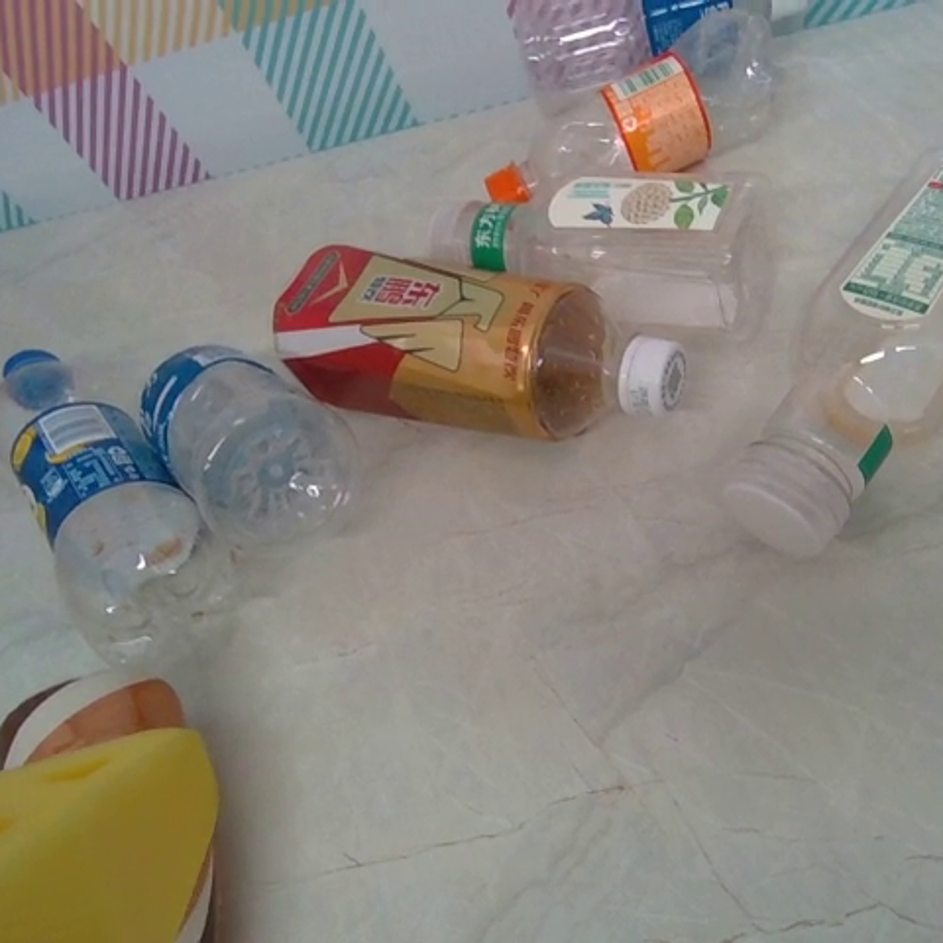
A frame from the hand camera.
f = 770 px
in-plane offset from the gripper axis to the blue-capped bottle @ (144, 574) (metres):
left: 0.168 / down: 0.090
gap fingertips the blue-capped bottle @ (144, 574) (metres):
0.258
